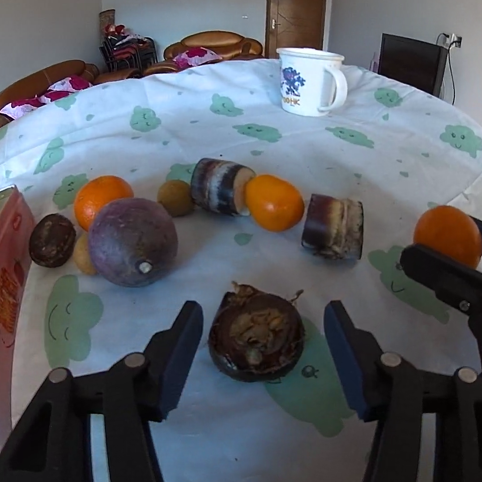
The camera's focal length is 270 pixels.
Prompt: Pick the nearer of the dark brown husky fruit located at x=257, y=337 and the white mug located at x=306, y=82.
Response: The dark brown husky fruit.

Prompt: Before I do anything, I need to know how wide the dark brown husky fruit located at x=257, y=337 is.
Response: 4 centimeters.

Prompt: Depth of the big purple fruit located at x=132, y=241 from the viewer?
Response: 12 centimeters.

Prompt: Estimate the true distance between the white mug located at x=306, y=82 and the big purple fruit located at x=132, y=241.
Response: 32 centimeters.

